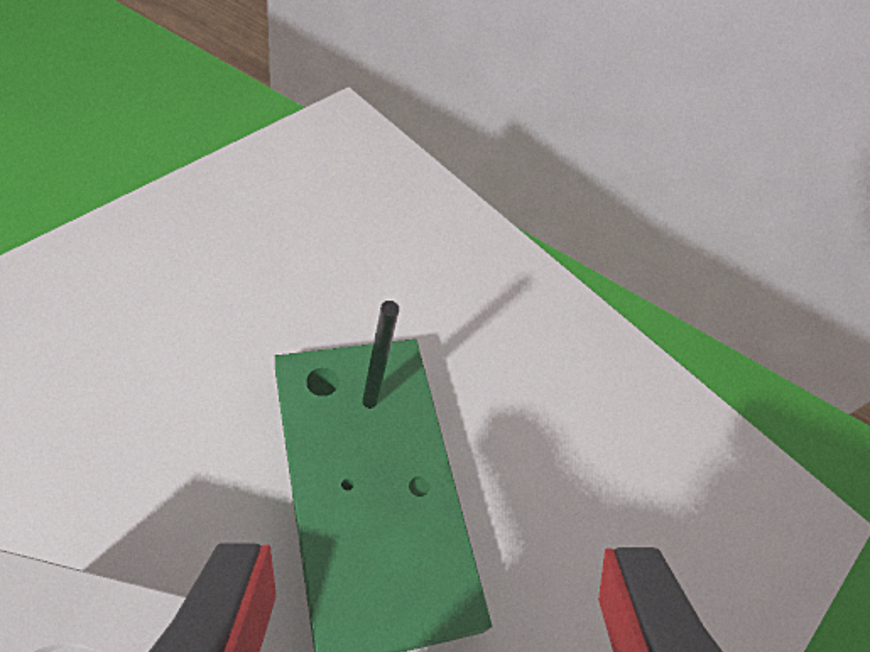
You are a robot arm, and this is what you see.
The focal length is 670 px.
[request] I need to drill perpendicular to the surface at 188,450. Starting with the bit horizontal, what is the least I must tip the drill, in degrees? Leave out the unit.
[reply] 90
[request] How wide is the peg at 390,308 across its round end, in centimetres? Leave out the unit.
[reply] 0.6
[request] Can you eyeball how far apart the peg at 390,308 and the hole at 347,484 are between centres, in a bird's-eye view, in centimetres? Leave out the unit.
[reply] 3.3
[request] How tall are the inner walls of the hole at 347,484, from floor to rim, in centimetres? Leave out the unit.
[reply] 0.6
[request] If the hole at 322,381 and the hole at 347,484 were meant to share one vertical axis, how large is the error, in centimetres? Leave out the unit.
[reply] 4.1
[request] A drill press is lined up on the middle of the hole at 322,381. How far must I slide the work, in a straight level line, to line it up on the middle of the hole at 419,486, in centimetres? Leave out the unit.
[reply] 5.3
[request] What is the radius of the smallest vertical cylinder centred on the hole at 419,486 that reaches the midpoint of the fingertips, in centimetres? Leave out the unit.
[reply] 4.9
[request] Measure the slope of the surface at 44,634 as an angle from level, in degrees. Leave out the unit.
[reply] 0
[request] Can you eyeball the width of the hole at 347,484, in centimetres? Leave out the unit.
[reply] 0.4
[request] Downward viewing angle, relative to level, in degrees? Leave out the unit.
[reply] 56
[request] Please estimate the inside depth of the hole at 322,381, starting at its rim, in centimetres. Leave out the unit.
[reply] 1.1
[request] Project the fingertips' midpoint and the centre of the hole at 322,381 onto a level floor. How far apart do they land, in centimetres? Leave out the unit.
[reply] 9.1
